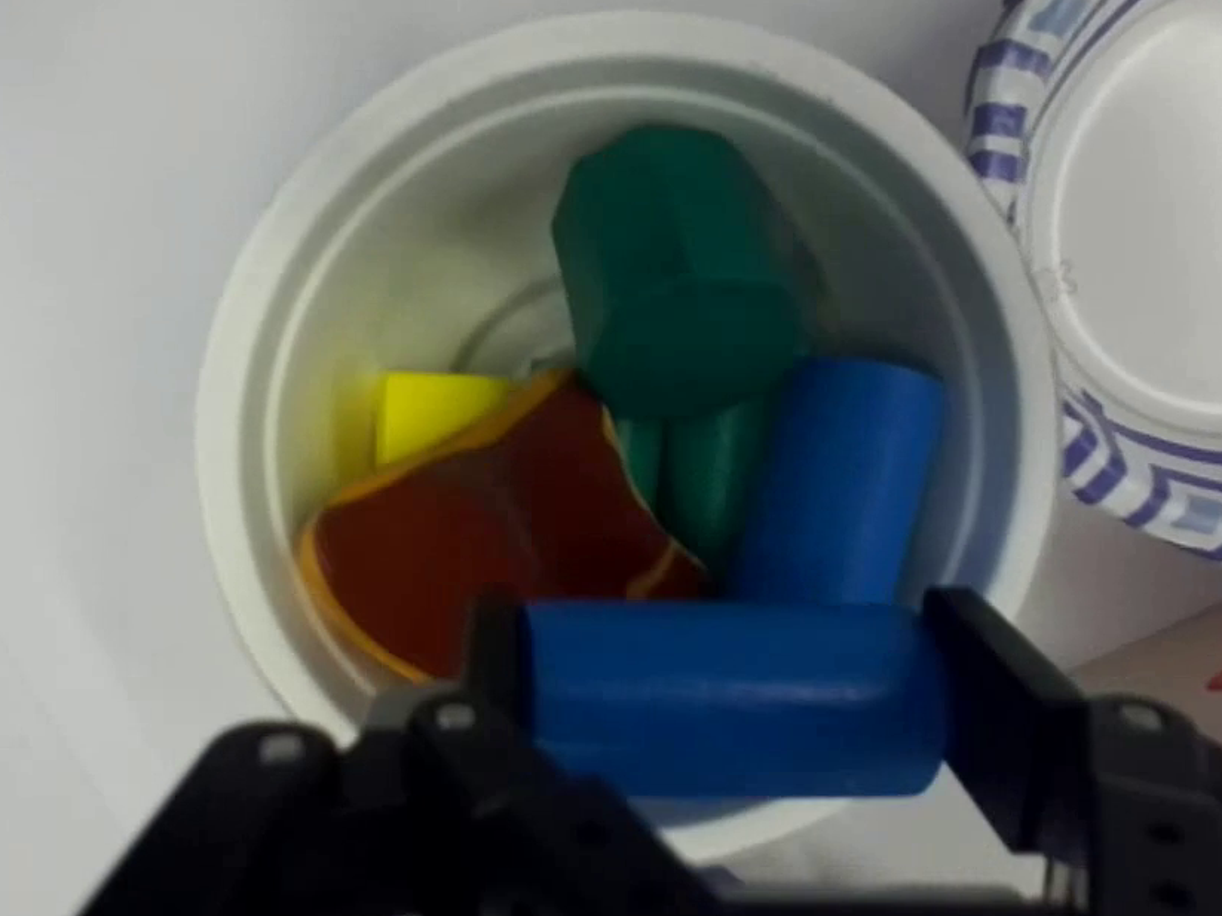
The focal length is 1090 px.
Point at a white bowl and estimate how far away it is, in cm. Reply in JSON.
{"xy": [392, 279], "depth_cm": 22.9}
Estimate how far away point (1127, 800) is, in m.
0.100
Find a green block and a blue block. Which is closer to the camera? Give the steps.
Green block: at (689, 309), depth: about 19.3 cm
Blue block: at (695, 698), depth: about 15.0 cm
Comparison: 15.0 < 19.3
Closer to the camera: blue block
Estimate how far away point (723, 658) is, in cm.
15.3
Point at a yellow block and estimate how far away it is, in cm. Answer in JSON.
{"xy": [431, 406], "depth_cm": 21.5}
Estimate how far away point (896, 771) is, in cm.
15.3
